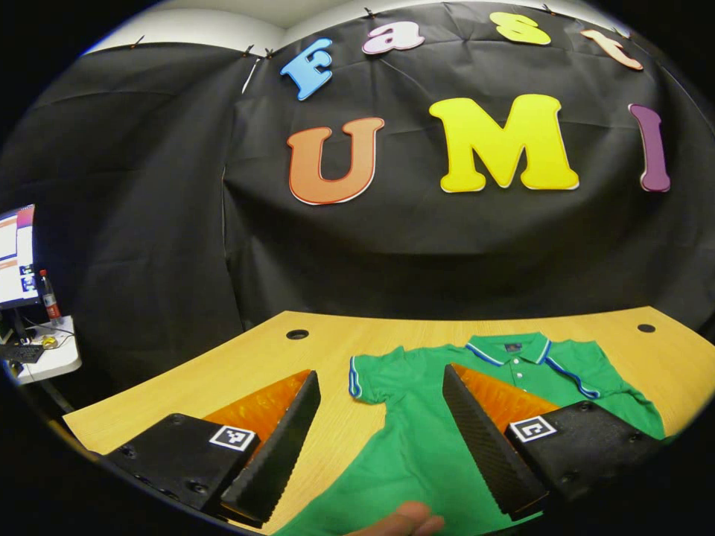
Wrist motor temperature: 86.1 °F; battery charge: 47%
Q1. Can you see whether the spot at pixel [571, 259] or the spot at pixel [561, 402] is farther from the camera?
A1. The spot at pixel [571, 259].

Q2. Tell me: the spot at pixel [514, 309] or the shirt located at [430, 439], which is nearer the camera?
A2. The shirt located at [430, 439].

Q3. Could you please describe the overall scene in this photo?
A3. A two-jawed gripper with black and orange parts is held over a light wooden surface with a garment spread out on it. Behind it hangs a black backdrop decorated with large colourful letters, and part of a desk with a screen can be seen at the left. A bit of a person's hand also shows at the bottom edge.

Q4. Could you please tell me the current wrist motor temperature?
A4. The wrist motor temperature is 86.1 °F.

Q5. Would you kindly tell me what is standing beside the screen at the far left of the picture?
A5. A bottle with a red cap and label.

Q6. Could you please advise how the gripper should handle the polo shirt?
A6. Pinch the fabric gently and lift slowly.

